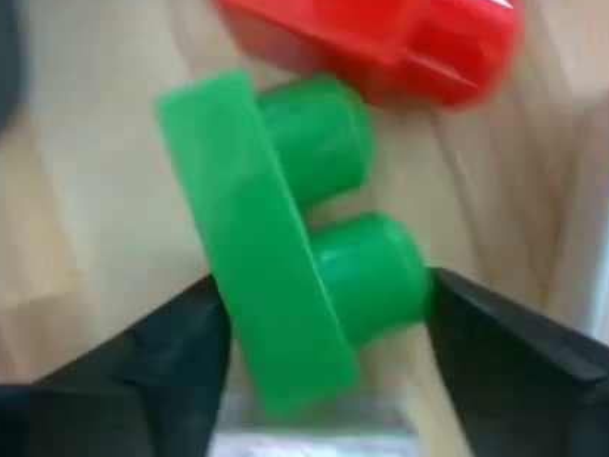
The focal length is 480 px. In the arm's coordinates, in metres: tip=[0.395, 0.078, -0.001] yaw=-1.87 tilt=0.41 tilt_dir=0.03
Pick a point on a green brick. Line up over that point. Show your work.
Green brick: at (291, 239)
Spot straight below the gripper: (336, 291)
Offset right in the picture ~ -0.006 m
Offset up in the picture ~ 0.013 m
Picture right, in the arm's axes = (cos(yaw), sin(yaw)) = (cos(-1.87), sin(-1.87)) = (-0.295, -0.956)
Picture up, in the arm's axes = (-sin(yaw), cos(yaw)) = (0.956, -0.295)
Move = offset right * picture right + offset up * picture up = -0.006 * (-0.295, -0.956) + 0.013 * (0.956, -0.295) = (0.014, 0.002) m
New position = tip + move = (0.395, 0.078) + (0.014, 0.002) = (0.409, 0.080) m
Length of the move = sqrt(0.014**2 + 0.002**2) = 0.014 m
Lined up before the move (within 0.02 m)? 0.014 < 0.02, so yes
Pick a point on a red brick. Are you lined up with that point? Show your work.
Red brick: at (385, 11)
Spot straight below the gripper: (336, 291)
Offset right in the picture ~ 0.011 m
Offset up in the picture ~ 0.054 m
Picture right, in the arm's axes = (cos(yaw), sin(yaw)) = (cos(-1.87), sin(-1.87)) = (-0.295, -0.956)
Picture up, in the arm's axes = (-sin(yaw), cos(yaw)) = (0.956, -0.295)
Move = offset right * picture right + offset up * picture up = 0.011 * (-0.295, -0.956) + 0.054 * (0.956, -0.295) = (0.048, -0.026) m
New position = tip + move = (0.395, 0.078) + (0.048, -0.026) = (0.443, 0.052) m
Length of the move = sqrt(0.048**2 + (-0.026)**2) = 0.055 m
Lined up (within 0.02 m)? 0.055 >= 0.02, so no
